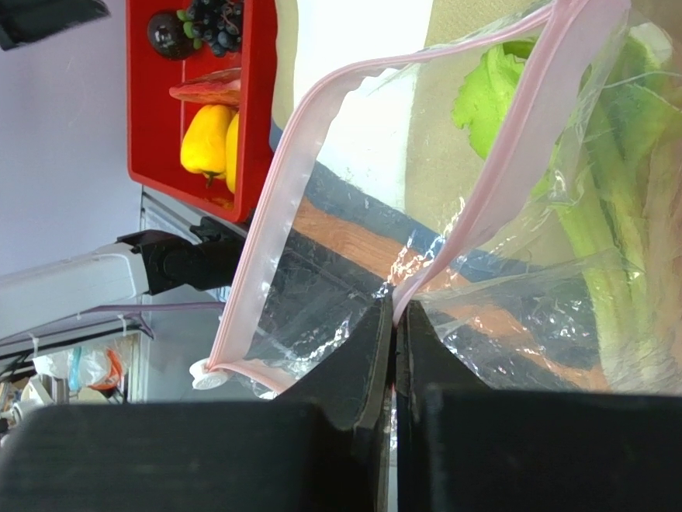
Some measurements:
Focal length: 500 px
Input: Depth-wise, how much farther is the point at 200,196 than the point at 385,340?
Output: It's 54.9 cm farther away.
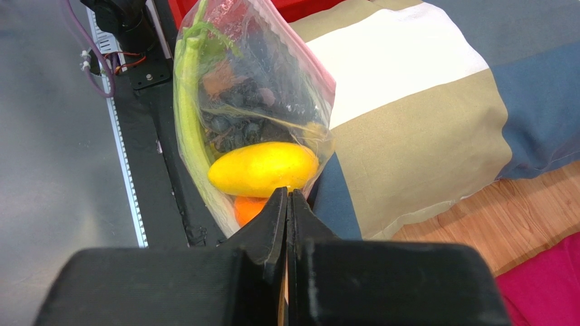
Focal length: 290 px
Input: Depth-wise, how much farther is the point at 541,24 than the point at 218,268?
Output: It's 31.3 cm farther away.
